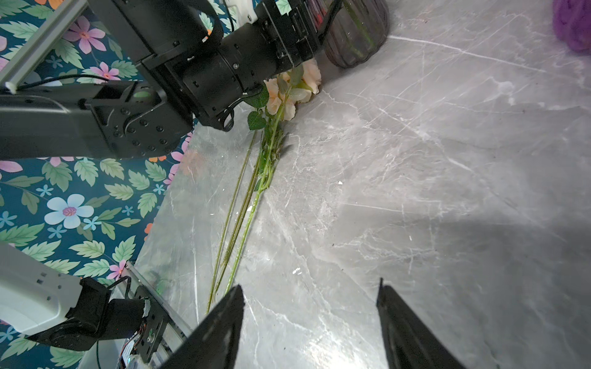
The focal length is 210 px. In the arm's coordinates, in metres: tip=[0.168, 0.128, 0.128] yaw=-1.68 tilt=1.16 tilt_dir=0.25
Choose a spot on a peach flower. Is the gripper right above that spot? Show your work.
Peach flower: pixel (295, 92)
Going straight down, the gripper lands at: (395, 305)
Offset right in the image ≈ -0.083 m
Offset up in the image ≈ 0.285 m
Image right, in the arm's axes = (cos(yaw), sin(yaw)) = (cos(-1.68), sin(-1.68)) = (-0.109, -0.994)
Image up, in the arm's axes = (-sin(yaw), cos(yaw)) = (0.994, -0.109)
Move = offset right · image right + offset up · image up = -0.083 · (-0.109, -0.994) + 0.285 · (0.994, -0.109) = (0.292, 0.051) m
Goal = tip + move = (0.168, 0.128) + (0.292, 0.051) = (0.460, 0.179) m
Length of the move = √(0.292² + 0.051²) = 0.296 m
Lined up (within 0.02 m)? 0.296 ≥ 0.02, so no
